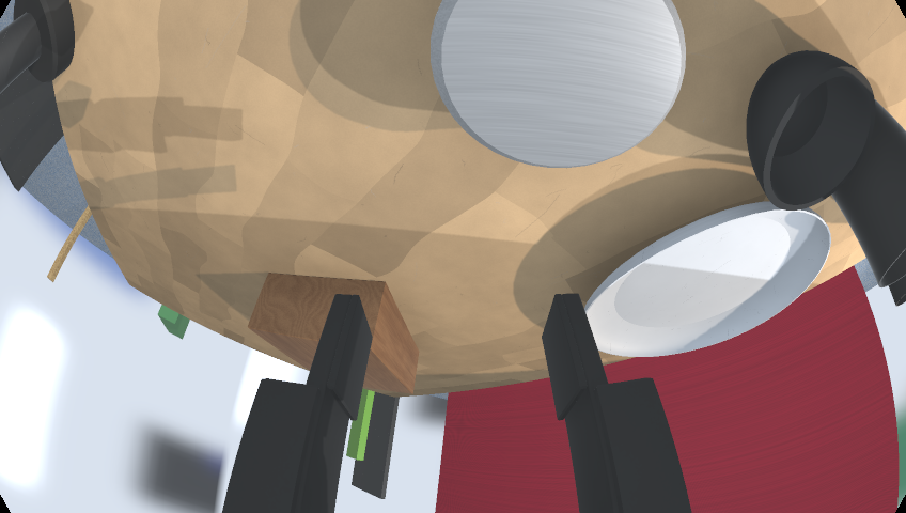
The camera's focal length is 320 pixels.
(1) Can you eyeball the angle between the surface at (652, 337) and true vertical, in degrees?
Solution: Approx. 67°
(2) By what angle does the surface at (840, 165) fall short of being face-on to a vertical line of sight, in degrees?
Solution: Approx. 85°
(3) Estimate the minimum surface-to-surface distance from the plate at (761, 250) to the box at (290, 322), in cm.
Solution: Approx. 16 centimetres
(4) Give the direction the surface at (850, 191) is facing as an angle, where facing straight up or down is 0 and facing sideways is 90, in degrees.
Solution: Approx. 90°
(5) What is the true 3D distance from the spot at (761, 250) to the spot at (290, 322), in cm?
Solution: Approx. 40 centimetres
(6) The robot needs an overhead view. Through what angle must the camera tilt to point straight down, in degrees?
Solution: Approx. 55°
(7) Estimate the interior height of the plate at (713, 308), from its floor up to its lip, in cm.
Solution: Approx. 2 centimetres
